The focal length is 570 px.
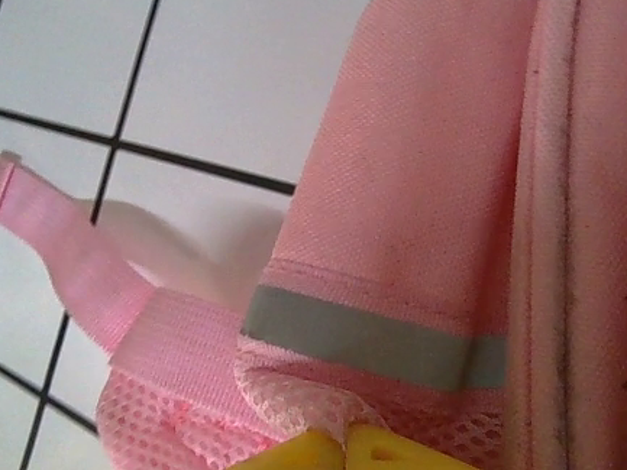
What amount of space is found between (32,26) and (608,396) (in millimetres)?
259

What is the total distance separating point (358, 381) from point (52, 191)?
16.4cm

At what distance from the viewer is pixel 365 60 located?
13.2cm

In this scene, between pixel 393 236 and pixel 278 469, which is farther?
pixel 393 236

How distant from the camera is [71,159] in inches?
8.94

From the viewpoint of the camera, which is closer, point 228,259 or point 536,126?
point 536,126

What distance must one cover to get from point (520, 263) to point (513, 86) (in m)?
0.041

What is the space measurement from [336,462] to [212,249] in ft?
0.395

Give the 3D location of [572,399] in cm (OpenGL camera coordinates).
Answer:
(4.9, -3.1, -10.6)

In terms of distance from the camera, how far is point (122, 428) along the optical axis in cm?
14.4

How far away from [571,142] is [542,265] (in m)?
0.026

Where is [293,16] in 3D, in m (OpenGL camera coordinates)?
(-0.006, 0.070, -0.184)

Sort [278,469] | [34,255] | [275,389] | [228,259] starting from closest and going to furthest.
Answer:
[278,469] < [275,389] < [228,259] < [34,255]

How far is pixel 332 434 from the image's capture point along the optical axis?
8.5cm

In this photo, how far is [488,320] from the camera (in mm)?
124

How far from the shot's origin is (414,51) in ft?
0.424

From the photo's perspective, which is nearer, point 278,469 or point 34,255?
point 278,469

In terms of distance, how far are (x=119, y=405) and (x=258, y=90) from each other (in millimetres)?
104

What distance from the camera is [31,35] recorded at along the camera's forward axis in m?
0.250

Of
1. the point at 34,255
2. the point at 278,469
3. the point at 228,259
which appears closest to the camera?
the point at 278,469

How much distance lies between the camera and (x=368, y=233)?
12.0 centimetres

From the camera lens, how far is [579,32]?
120mm

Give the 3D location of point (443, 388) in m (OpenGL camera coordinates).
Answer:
(0.027, -0.032, -0.117)
